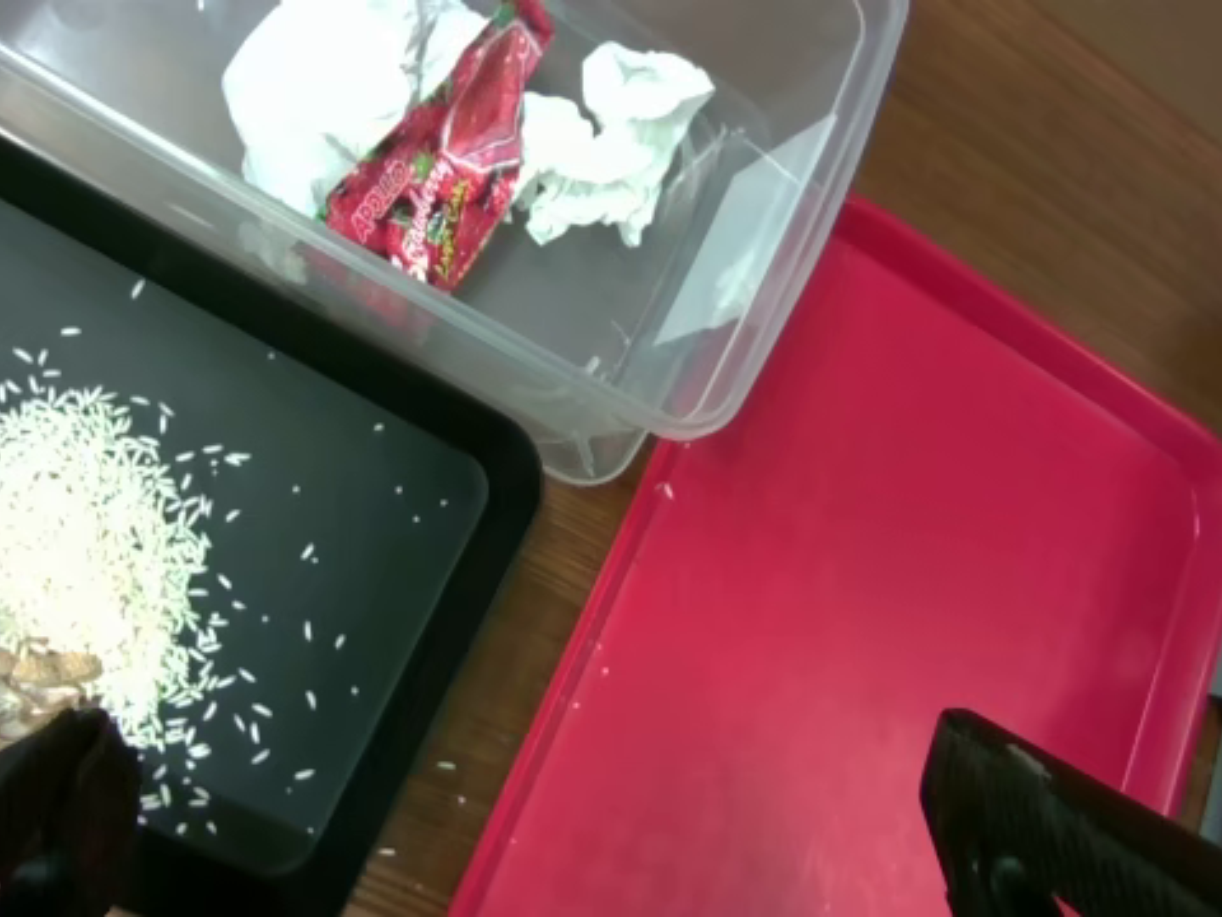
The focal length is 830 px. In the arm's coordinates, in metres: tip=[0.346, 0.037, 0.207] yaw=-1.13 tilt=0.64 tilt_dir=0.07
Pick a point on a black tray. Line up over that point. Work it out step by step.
Black tray: pixel (390, 475)
Spot straight below the gripper: (376, 626)
Gap right in the picture ≈ 0.003 m
Gap up in the picture ≈ 0.056 m
Picture right, in the arm's axes = (cos(yaw), sin(yaw)) = (cos(-1.13), sin(-1.13)) = (0.427, -0.904)
Picture up, in the arm's axes = (-sin(yaw), cos(yaw)) = (0.904, 0.427)
Move = gap right * picture right + gap up * picture up = 0.003 * (0.427, -0.904) + 0.056 * (0.904, 0.427) = (0.052, 0.021) m
Goal = tip + move = (0.346, 0.037) + (0.052, 0.021) = (0.398, 0.058) m
Length of the move = sqrt(0.052^2 + 0.021^2) = 0.056 m
Lined up before the move (within 0.02 m)? 0.056 >= 0.02, so no
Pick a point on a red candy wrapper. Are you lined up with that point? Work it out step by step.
Red candy wrapper: pixel (418, 205)
Spot straight below the gripper: (376, 626)
Gap right in the picture ≈ 0.008 m
Gap up in the picture ≈ 0.152 m
Picture right, in the arm's axes = (cos(yaw), sin(yaw)) = (cos(-1.13), sin(-1.13)) = (0.427, -0.904)
Picture up, in the arm's axes = (-sin(yaw), cos(yaw)) = (0.904, 0.427)
Move = gap right * picture right + gap up * picture up = 0.008 * (0.427, -0.904) + 0.152 * (0.904, 0.427) = (0.141, 0.058) m
Goal = tip + move = (0.346, 0.037) + (0.141, 0.058) = (0.487, 0.095) m
Length of the move = sqrt(0.141^2 + 0.058^2) = 0.152 m
Lined up (within 0.02 m)? 0.152 >= 0.02, so no
